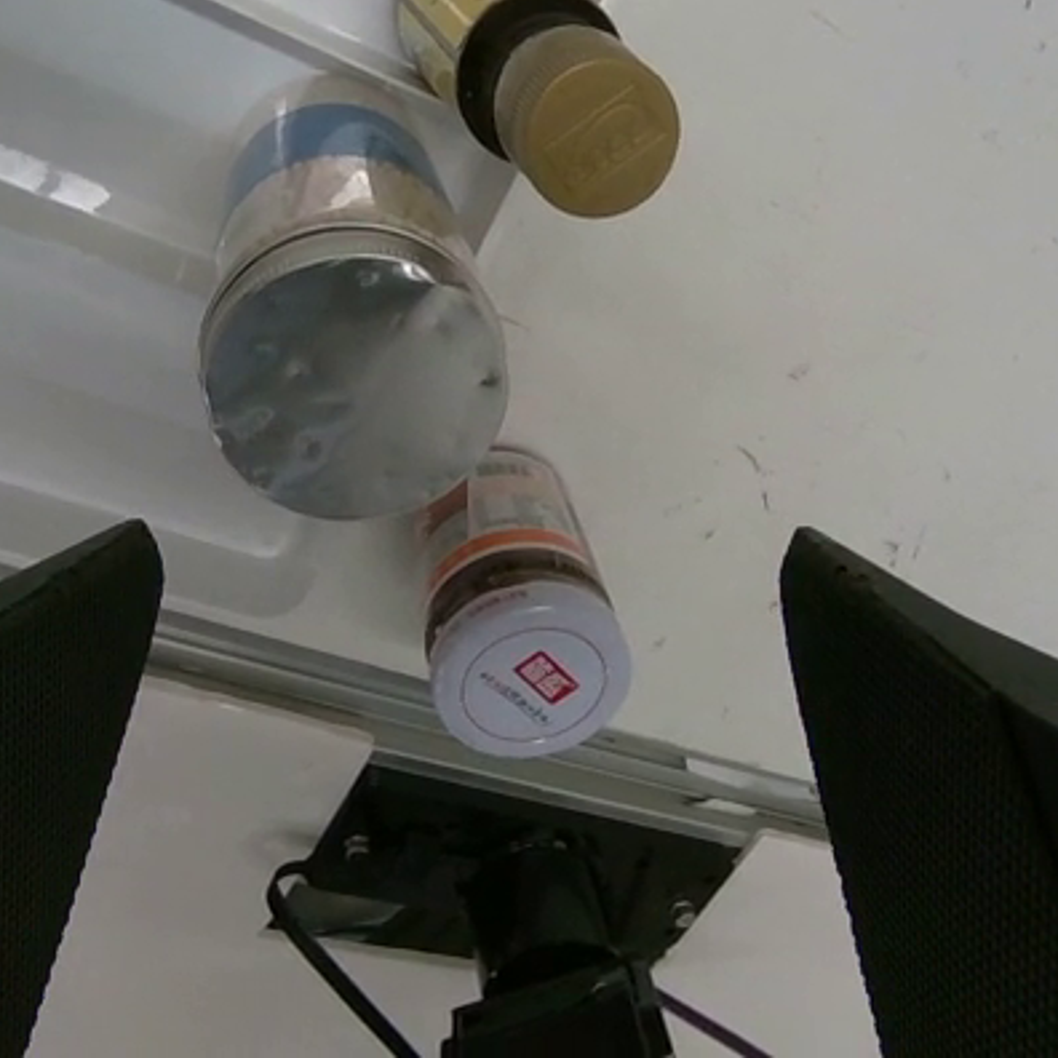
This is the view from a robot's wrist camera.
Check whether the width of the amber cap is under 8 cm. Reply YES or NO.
YES.
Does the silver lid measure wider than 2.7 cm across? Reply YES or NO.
YES.
